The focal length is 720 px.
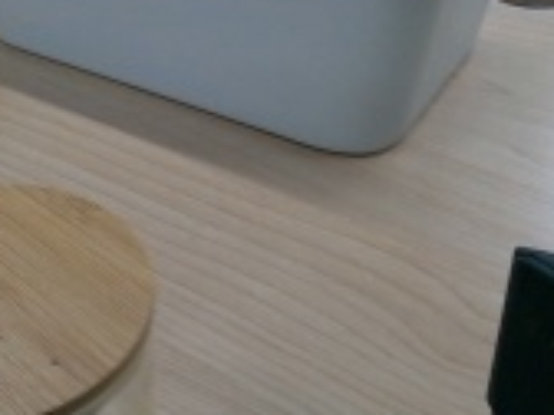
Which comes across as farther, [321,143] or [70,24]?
[70,24]

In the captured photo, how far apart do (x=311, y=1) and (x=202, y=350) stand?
0.14 meters

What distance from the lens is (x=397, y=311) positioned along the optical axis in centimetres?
25.7

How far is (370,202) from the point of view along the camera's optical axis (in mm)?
303

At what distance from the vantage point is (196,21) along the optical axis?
12.45 inches

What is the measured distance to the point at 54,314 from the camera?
127 mm

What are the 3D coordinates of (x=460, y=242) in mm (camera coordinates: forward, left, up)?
(290, -67, -13)

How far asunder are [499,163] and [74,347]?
252 mm

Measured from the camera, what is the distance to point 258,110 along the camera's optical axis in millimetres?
329

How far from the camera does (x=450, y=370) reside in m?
0.24

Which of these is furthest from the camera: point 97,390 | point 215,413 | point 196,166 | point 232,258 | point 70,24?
point 70,24

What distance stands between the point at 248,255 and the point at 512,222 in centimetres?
10.6

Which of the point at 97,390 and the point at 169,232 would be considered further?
the point at 169,232

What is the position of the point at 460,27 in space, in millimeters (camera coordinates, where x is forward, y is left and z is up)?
(350, -79, 80)

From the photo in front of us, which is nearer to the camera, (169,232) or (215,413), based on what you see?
(215,413)

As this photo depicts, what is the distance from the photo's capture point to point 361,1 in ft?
0.92

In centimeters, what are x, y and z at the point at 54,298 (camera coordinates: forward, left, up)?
(13.0, 4.2, -1.7)

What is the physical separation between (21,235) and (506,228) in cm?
20.9

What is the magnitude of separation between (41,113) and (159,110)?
0.189 ft

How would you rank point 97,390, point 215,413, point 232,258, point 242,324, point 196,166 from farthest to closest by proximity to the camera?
point 196,166, point 232,258, point 242,324, point 215,413, point 97,390

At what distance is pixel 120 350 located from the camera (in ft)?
0.40

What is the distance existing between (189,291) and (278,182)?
0.07m

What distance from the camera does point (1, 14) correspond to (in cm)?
37.3
